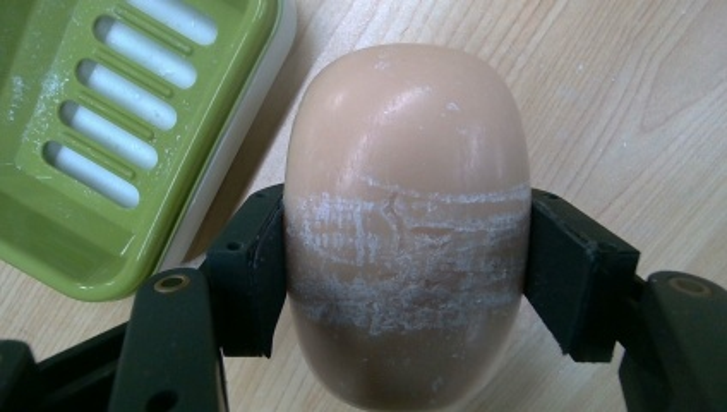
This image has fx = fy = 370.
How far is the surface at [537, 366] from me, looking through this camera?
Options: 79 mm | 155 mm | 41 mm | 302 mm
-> 155 mm
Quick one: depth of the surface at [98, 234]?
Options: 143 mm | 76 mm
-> 143 mm
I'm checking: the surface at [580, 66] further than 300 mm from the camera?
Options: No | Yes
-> No
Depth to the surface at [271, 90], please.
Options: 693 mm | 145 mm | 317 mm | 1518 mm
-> 145 mm
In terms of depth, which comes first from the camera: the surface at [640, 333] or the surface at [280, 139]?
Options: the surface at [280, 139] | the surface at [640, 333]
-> the surface at [640, 333]
